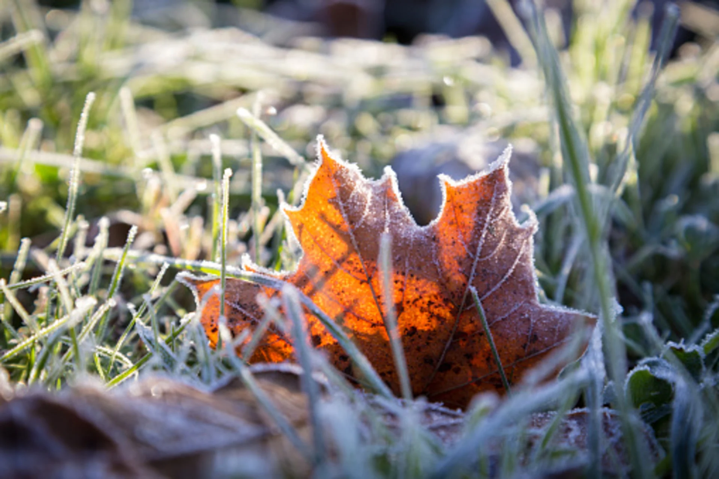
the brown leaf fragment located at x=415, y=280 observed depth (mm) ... 224
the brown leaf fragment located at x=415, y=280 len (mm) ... 101
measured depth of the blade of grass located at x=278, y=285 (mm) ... 218
